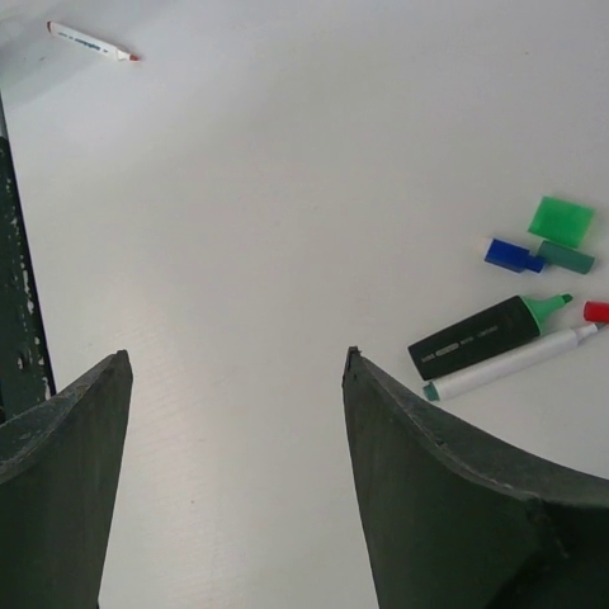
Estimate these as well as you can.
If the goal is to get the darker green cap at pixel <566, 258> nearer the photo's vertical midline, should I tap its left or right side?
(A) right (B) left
(A) right
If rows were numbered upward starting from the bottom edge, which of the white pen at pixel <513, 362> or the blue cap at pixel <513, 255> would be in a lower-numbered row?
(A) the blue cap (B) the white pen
(B) the white pen
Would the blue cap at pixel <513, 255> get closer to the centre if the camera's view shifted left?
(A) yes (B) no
(B) no
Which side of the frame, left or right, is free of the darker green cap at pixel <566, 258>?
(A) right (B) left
(B) left
